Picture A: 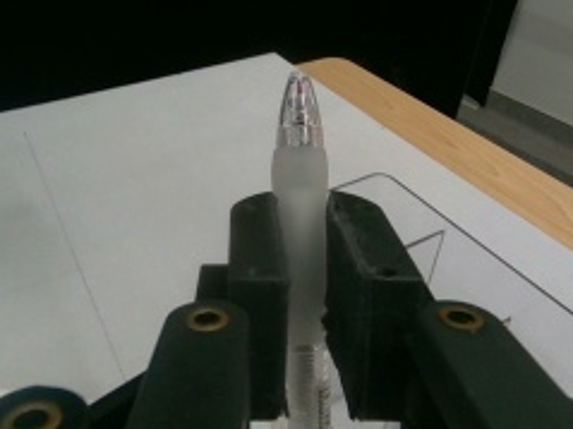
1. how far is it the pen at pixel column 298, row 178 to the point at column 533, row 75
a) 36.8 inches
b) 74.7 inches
b
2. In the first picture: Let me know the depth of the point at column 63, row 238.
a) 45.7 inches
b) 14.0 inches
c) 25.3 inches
b
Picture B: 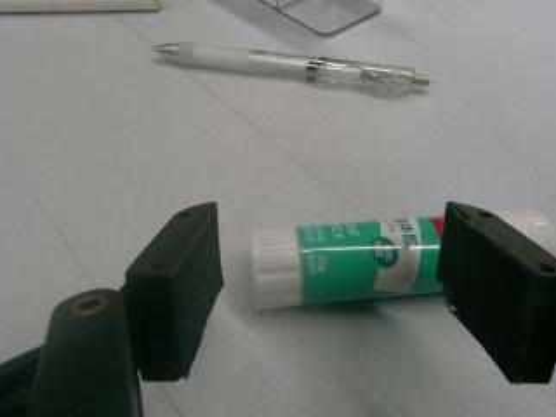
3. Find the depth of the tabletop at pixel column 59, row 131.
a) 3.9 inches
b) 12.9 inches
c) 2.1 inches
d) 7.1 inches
d
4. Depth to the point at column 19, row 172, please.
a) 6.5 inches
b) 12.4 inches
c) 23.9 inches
a
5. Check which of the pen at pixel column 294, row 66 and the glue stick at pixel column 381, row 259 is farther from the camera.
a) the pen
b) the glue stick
a
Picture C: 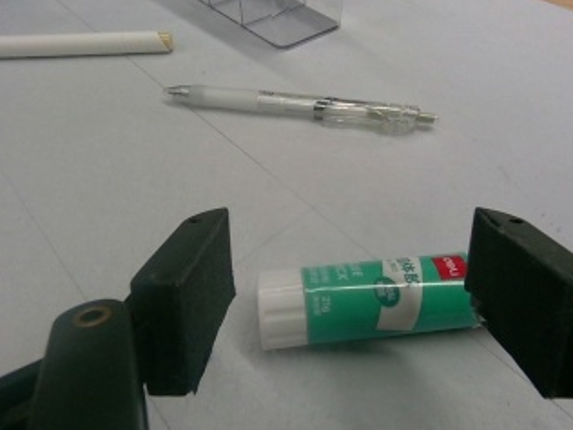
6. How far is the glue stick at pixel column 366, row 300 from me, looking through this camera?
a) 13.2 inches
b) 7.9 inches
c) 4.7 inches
c
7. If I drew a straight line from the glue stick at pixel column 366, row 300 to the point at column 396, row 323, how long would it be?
0.5 inches.
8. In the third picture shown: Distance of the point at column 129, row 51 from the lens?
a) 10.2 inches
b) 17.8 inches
a
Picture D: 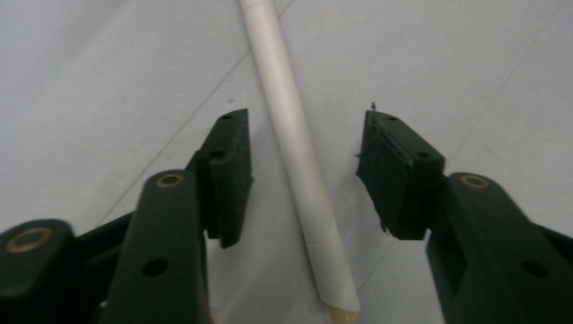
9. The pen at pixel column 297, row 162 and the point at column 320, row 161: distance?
0.4 inches.
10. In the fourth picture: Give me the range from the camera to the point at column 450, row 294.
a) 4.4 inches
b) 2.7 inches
b
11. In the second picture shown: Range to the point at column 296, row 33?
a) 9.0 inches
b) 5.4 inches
a
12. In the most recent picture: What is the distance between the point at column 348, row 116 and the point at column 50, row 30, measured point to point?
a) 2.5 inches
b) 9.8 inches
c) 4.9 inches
c
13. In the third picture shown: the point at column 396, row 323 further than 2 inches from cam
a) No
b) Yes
b
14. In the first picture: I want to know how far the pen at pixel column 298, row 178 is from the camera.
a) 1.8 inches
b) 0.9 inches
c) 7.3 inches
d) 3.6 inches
d
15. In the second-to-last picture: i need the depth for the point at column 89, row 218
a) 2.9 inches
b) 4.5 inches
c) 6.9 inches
c
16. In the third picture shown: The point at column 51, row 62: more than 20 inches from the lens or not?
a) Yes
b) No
b
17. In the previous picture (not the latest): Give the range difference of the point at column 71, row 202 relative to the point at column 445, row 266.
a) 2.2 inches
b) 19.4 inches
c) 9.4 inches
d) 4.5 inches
a
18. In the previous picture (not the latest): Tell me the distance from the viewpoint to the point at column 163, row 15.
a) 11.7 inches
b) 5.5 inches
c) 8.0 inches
a
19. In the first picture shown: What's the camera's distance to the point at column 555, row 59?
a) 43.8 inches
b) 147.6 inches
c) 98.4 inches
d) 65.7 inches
d
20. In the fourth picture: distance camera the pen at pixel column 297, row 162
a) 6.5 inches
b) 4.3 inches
b
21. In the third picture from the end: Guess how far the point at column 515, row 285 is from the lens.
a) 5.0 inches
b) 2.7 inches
b
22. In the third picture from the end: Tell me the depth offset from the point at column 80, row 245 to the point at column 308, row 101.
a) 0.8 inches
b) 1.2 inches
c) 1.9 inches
c
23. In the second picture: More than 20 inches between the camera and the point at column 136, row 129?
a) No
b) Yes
a
